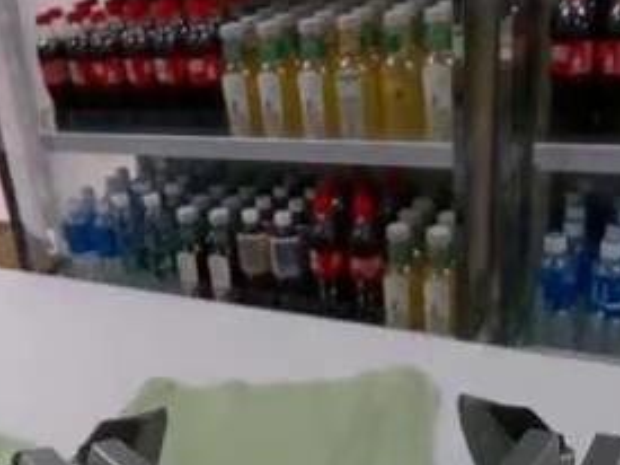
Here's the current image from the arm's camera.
The point at (282,430) and the point at (253,222): which of them is farther from the lens?
the point at (253,222)
So how far away from us is the point at (172,339) in this picture in feet?
1.7 ft
Need depth of the point at (55,204) from the camera. (in feet)
8.1 ft
Kindly provide the distance between the point at (172,339) and the point at (253,222). (in feet)
2.9 ft
For the point at (350,206) and the point at (589,265), which is farther from the camera?
the point at (350,206)
From where this photo was taken, how far away is the point at (413,303) in feet?
4.2 ft
